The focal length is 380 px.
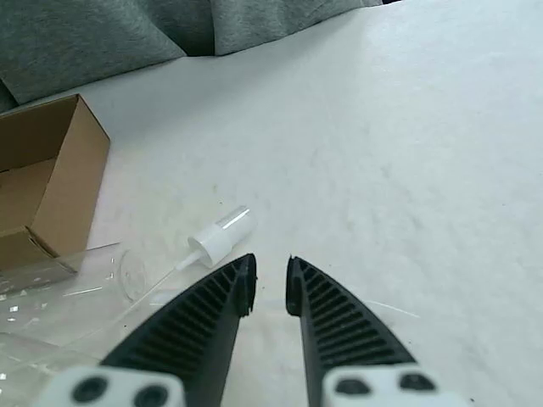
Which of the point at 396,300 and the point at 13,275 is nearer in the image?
the point at 396,300

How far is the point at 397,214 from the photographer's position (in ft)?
0.790

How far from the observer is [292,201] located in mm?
267

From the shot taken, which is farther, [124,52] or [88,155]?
[124,52]

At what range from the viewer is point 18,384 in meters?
0.213

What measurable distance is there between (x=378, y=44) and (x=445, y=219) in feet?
0.742

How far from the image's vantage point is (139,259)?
25.9 cm

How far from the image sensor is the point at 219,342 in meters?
0.098

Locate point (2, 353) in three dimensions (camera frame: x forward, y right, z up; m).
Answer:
(0.228, -0.167, -0.090)

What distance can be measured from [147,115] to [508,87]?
1.058 ft

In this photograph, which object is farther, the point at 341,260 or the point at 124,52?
the point at 124,52

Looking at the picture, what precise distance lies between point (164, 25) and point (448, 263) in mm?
368

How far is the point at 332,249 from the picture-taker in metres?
0.234

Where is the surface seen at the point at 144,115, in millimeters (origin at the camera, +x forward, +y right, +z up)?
(385, -136, 89)

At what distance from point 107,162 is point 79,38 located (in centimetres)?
14.5

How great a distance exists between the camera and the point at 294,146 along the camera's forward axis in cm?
30.6

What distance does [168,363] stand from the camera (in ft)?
0.274
